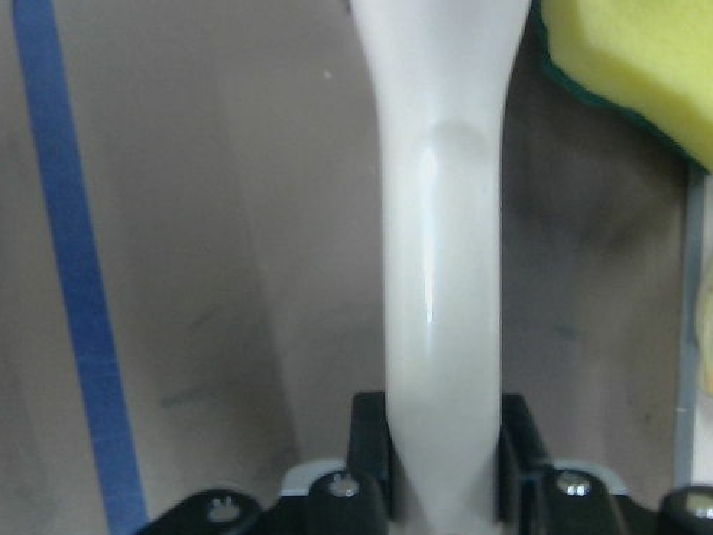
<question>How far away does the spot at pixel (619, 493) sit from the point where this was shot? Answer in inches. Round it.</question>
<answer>Roughly 4 inches.</answer>
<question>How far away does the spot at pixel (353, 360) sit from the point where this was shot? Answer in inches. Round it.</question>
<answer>Roughly 7 inches.</answer>
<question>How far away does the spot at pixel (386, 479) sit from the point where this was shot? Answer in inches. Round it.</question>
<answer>Roughly 5 inches.</answer>
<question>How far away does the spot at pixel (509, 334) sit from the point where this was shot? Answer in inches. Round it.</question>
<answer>Roughly 8 inches.</answer>
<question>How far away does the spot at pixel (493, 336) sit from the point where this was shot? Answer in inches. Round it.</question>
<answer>Roughly 5 inches.</answer>
